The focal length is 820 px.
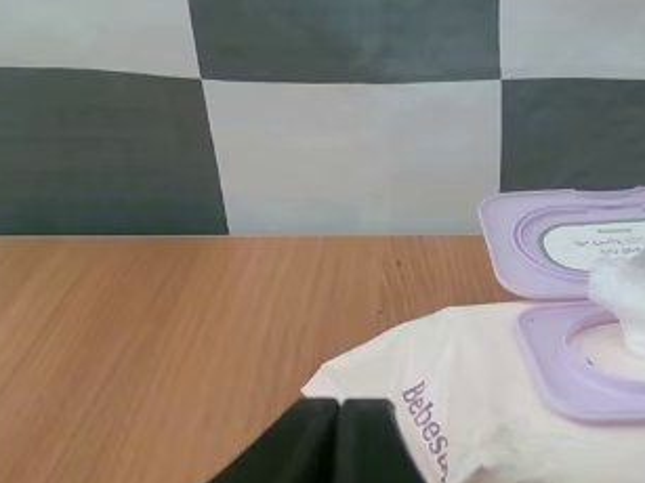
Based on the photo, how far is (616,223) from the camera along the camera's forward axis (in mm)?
288

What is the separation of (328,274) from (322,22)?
12.6cm

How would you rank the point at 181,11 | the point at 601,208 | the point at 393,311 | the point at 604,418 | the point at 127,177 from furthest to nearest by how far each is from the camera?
the point at 127,177
the point at 181,11
the point at 393,311
the point at 601,208
the point at 604,418

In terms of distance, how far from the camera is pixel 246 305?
393 mm

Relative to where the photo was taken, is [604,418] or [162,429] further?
[162,429]

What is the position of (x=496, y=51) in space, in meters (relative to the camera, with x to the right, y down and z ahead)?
(0.089, -0.097, 0.408)

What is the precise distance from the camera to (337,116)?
0.435m

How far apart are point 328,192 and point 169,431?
0.178m

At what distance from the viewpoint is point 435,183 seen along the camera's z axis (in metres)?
0.449

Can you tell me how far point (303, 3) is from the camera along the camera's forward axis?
0.404 meters

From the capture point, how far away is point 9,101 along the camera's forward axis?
44.3 cm

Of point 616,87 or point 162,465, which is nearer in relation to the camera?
point 162,465

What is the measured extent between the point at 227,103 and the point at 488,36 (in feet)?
0.459

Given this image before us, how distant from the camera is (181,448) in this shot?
0.318 m

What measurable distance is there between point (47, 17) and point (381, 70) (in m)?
0.166

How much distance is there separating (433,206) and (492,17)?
0.111m

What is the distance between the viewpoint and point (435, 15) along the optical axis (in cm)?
40.2

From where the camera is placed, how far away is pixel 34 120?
448 mm

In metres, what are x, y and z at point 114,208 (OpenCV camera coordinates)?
(-0.114, -0.019, 0.473)

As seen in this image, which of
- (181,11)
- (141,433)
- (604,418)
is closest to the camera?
(604,418)

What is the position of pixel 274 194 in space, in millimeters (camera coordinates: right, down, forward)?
(-26, -27, 462)

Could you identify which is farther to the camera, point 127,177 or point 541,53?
point 127,177
